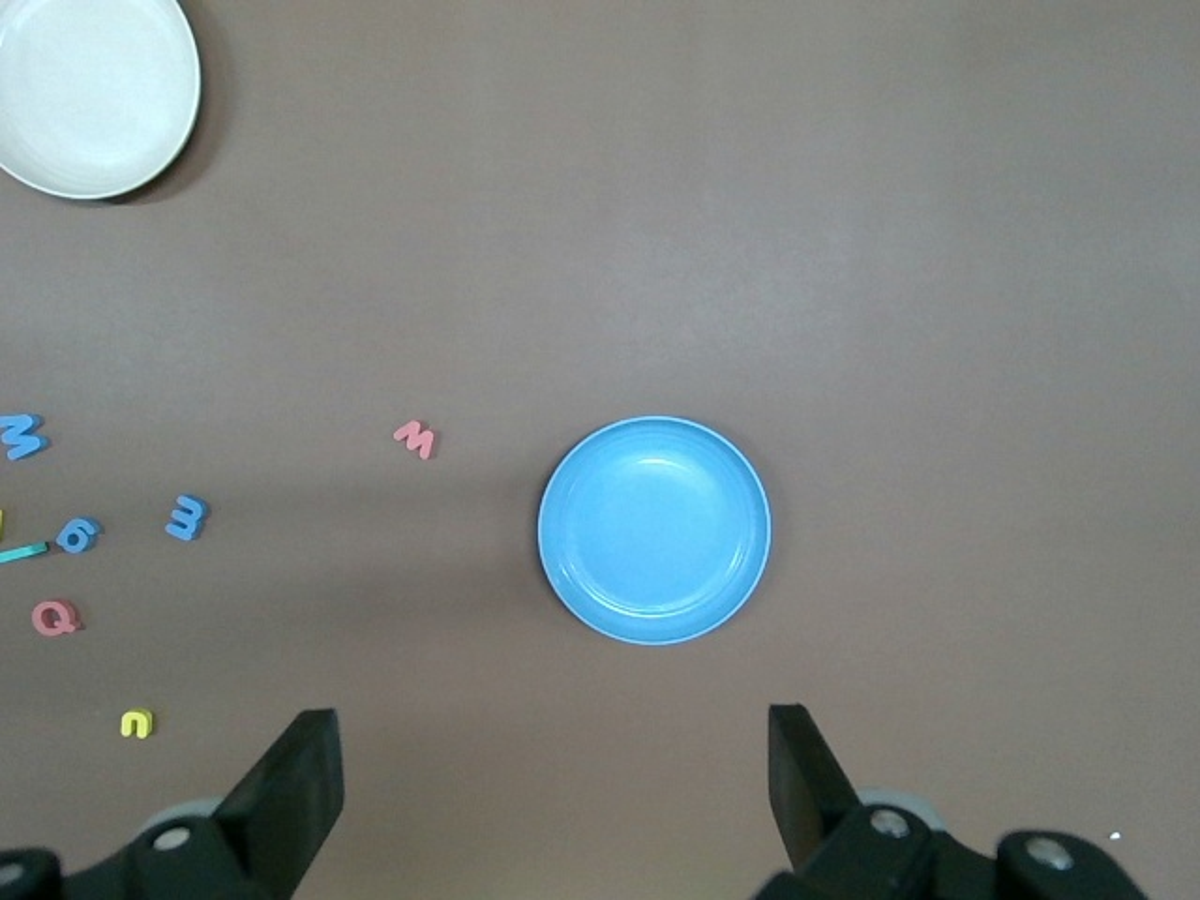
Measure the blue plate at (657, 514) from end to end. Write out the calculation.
Physical span: about 19.7 cm
Opposite edges: (539, 530), (769, 530)
Span in pixels = 769 - 539 = 230 px
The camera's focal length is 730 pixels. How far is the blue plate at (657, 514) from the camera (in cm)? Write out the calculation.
Depth = focal length * physical span / span in pixels = 730 * 19.7 / 230 = 62.5 cm
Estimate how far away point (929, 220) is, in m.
0.612
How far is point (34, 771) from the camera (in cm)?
66.5
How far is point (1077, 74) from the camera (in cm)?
59.9
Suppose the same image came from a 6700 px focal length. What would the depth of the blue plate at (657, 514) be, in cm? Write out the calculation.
Depth = focal length * physical span / span in pixels = 6700 * 19.7 / 230 = 573.9 cm
